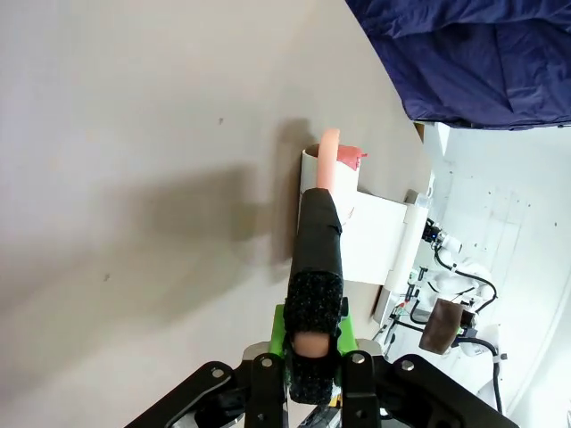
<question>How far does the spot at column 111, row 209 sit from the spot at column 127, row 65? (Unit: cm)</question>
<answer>About 6.0 centimetres.</answer>
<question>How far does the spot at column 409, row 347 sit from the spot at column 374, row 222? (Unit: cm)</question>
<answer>About 368.8 centimetres.</answer>
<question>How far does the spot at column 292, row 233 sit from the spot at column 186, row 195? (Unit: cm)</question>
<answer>About 12.8 centimetres.</answer>
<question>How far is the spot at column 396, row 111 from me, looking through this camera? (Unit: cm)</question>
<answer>About 46.4 centimetres.</answer>
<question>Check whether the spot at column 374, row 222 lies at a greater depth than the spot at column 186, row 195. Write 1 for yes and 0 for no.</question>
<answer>1</answer>
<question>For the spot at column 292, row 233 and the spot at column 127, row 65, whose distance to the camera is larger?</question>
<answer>The spot at column 292, row 233.</answer>
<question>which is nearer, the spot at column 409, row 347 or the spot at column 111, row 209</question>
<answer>The spot at column 111, row 209.</answer>
